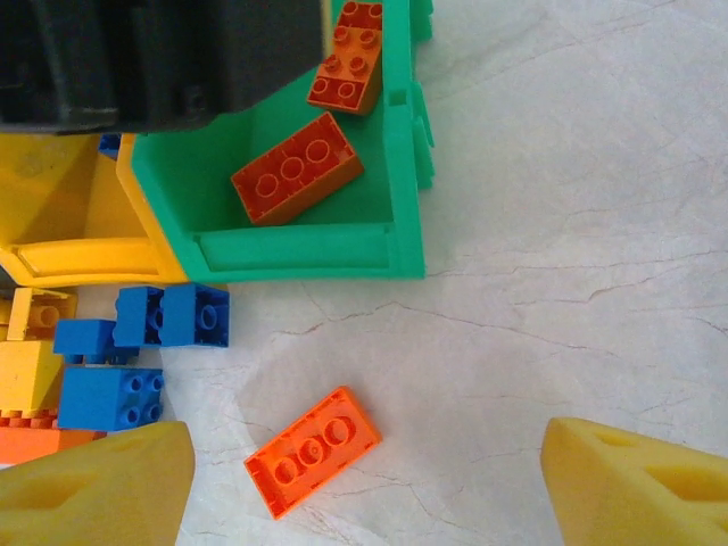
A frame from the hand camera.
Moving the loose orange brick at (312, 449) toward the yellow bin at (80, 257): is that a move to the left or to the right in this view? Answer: left
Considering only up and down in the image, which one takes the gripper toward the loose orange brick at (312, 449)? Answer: down
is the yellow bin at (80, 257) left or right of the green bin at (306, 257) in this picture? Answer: left
